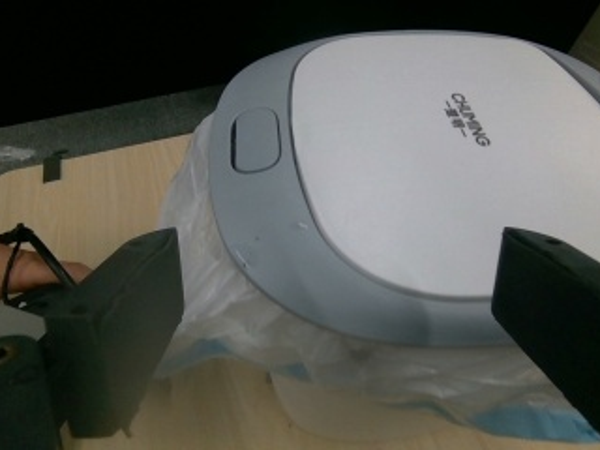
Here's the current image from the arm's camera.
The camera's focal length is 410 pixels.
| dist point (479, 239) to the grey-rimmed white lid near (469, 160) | 4.1cm. |
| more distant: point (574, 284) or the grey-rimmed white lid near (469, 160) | The grey-rimmed white lid near (469, 160). |
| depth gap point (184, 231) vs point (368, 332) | 5.6cm. |
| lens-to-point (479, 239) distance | 14.4cm. |
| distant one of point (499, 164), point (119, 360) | Point (499, 164). |
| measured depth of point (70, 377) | 6.5cm. |
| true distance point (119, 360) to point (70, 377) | 0.7cm. |
